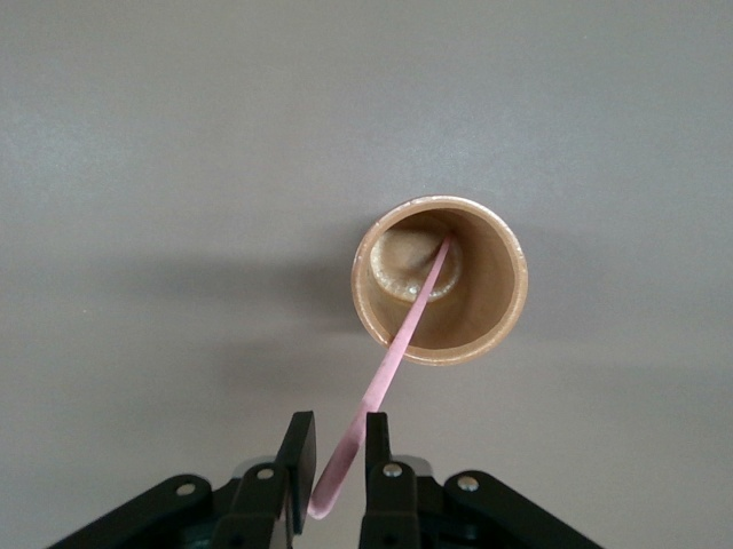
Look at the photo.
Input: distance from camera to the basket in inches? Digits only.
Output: Not in frame
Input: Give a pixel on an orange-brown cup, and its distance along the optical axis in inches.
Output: (503, 300), 8.8 inches
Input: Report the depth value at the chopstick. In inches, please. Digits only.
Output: 7.4
